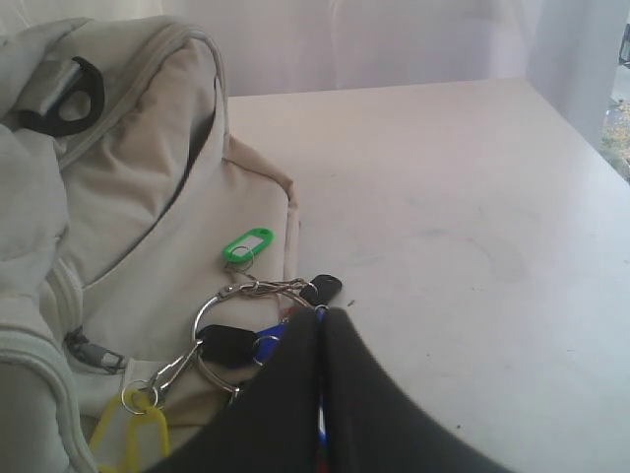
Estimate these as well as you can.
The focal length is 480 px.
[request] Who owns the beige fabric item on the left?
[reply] Can't tell from the photo
[request] How far from the camera would you say the green tag near <247, 244> is? In cm, please. No need to be exact.
[reply] 37
[request] Can you tell how far the point at <490, 79> is from the camera? In cm, please. No need to be exact.
[reply] 71
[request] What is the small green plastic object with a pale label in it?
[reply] A key tag
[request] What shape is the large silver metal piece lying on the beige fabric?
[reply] A round ring
[request] If I'm looking through this camera, how far away is the point at <247, 368>? In cm, please. No need to be exact.
[reply] 28
